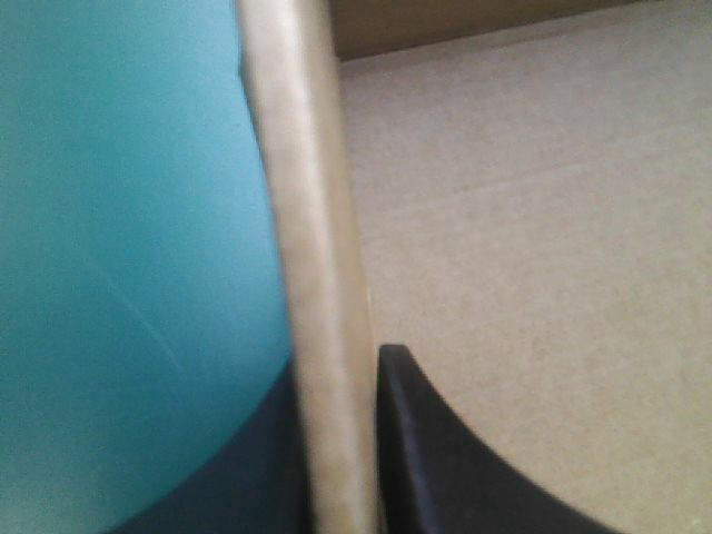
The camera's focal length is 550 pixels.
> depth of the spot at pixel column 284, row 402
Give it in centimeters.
about 9.1 centimeters
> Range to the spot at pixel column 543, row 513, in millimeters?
about 61 millimeters
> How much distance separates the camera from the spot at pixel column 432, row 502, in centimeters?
about 6.4 centimeters
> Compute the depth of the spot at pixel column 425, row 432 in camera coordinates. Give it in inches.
about 3.2 inches
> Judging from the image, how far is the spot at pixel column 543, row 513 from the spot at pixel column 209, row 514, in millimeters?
about 37 millimeters
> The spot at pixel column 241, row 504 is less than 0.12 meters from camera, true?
yes
